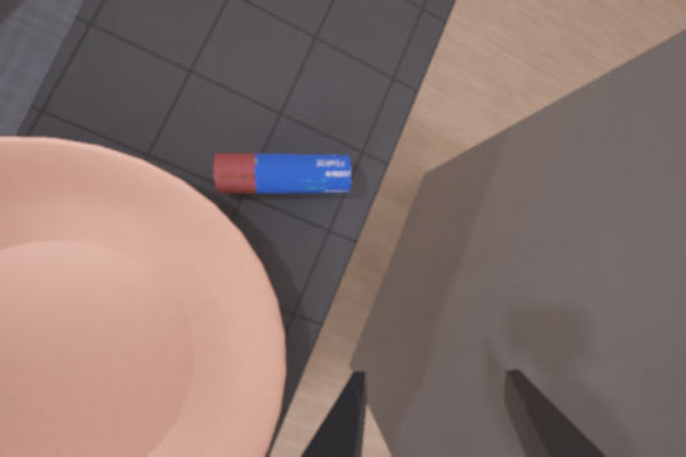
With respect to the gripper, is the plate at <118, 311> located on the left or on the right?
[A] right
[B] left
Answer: [B] left
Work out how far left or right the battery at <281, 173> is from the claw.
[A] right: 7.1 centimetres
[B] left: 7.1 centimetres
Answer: [B] left: 7.1 centimetres
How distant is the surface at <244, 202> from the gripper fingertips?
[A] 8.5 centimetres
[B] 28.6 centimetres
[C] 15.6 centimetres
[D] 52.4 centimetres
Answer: [C] 15.6 centimetres
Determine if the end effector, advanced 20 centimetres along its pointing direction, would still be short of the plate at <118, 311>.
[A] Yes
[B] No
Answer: [B] No
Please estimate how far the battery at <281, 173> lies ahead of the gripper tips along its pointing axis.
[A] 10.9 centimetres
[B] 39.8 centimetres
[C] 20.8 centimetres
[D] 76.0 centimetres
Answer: [A] 10.9 centimetres
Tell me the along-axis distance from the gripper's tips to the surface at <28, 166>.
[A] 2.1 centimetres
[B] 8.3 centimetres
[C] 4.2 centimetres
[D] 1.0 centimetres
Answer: [B] 8.3 centimetres
